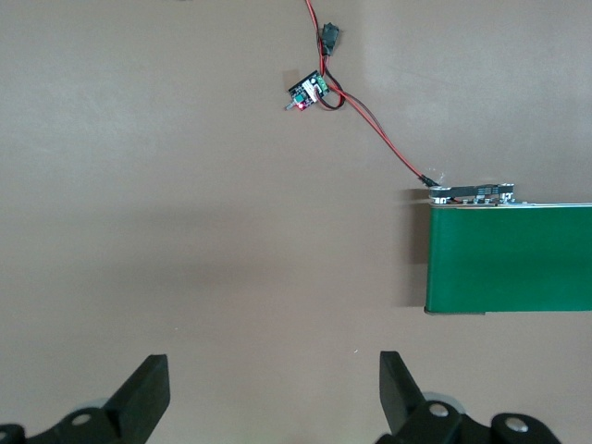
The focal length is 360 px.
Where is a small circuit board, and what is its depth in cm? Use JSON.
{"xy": [305, 92], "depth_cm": 50.4}
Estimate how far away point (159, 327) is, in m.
0.60
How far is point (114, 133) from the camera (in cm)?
53.8
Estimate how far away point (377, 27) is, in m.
0.49
